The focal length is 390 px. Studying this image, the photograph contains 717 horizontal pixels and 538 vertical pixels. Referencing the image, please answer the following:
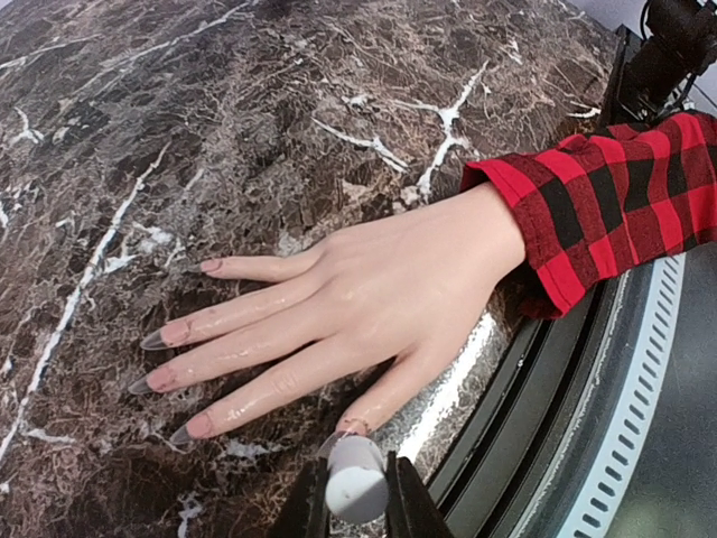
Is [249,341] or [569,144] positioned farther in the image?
[569,144]

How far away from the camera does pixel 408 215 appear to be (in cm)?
19.4

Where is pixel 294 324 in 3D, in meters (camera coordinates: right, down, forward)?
(-0.024, 0.023, 0.164)

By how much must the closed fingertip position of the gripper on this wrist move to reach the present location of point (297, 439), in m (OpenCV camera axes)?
(-0.027, 0.026, 0.078)

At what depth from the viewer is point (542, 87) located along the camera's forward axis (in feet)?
0.981

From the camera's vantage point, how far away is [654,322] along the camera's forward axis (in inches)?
8.55

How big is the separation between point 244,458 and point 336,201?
14.8 centimetres

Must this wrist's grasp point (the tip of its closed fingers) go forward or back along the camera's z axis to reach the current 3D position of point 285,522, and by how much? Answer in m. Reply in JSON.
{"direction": "back", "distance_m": 0.029}

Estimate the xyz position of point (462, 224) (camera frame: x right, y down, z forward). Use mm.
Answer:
(56, -23, 184)

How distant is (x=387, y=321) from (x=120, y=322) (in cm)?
13.9

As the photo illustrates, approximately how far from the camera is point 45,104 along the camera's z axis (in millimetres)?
227

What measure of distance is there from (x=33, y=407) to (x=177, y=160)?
0.172 m

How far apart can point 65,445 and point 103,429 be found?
0.090 feet

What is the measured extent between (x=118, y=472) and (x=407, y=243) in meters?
0.185

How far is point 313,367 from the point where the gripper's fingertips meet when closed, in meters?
0.069

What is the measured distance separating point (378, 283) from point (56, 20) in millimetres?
447

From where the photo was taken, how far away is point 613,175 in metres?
0.216

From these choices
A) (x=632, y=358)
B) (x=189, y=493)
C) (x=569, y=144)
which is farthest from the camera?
(x=569, y=144)

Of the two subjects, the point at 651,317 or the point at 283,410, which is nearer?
the point at 283,410

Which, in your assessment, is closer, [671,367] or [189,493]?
[189,493]

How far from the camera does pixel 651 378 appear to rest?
0.201 metres

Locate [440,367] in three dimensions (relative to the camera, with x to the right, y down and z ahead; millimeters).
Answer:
(43, 45, 172)

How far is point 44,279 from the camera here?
0.179 metres

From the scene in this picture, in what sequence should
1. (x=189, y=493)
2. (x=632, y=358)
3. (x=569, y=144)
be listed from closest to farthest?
(x=189, y=493) < (x=632, y=358) < (x=569, y=144)

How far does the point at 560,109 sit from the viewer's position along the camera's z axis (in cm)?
29.0

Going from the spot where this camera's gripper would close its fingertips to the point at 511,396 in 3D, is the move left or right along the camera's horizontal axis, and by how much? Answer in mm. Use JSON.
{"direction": "right", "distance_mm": 86}

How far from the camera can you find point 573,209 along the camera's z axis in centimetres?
18.8
